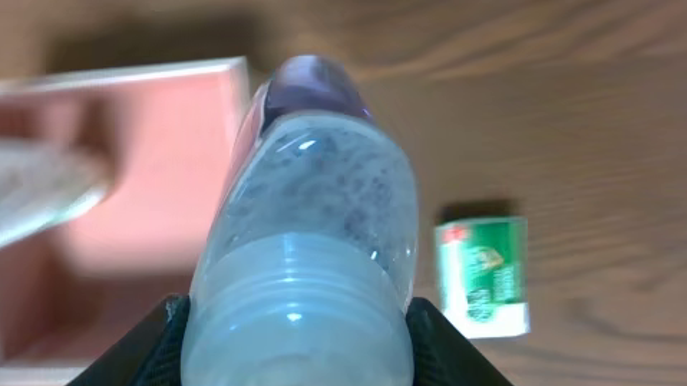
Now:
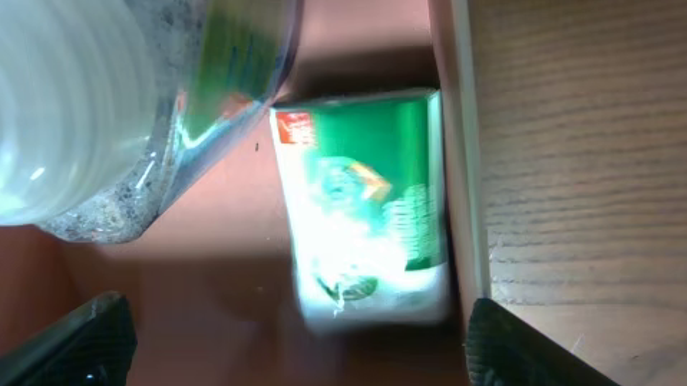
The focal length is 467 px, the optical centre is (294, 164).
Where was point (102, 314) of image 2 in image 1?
on the gripper
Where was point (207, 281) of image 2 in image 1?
[146, 288]
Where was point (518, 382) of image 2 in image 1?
on the gripper
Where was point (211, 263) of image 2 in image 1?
[150, 276]
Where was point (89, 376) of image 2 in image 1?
on the gripper
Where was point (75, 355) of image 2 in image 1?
on the gripper
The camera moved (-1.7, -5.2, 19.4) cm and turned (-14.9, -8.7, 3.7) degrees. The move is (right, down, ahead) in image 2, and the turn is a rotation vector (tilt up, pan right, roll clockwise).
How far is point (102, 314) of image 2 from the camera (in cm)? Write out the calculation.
In image 1: it moves with the camera, so can't triangulate
Estimated depth ≈ 8.2 cm
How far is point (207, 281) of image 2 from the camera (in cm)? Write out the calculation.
In image 1: (146, 288)
Lens distortion: small
Corrected for the turn = (146, 288) rotated by (14.9, 8.7, -3.7) degrees = (229, 168)
Parallax in y = 168 - 281 = -113 px
Pixels from centre = 168 - 164 = 4 px
Depth = (focal length · move down - pixels from centre · move ahead) / parallax = (467 · (-5.2) - 4 · 19.4) / (-113) = (-2428.4 - 77.6) / (-113) = -2506 / (-113) = 22.2 cm
